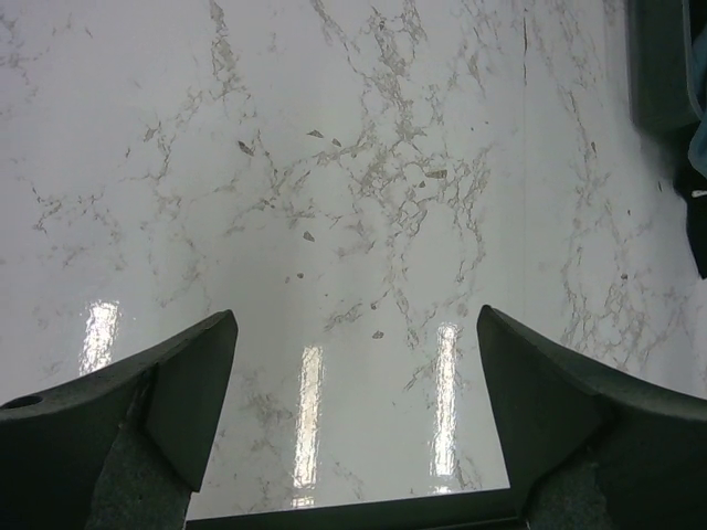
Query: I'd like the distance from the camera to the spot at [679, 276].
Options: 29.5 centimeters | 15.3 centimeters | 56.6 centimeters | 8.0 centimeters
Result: 56.6 centimeters
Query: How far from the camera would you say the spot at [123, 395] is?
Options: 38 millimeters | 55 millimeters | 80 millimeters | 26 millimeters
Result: 80 millimeters
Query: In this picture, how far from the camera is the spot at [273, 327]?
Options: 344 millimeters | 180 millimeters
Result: 344 millimeters
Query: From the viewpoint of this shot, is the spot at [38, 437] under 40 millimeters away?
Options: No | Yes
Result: No
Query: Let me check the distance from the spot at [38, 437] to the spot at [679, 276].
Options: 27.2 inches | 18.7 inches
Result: 27.2 inches
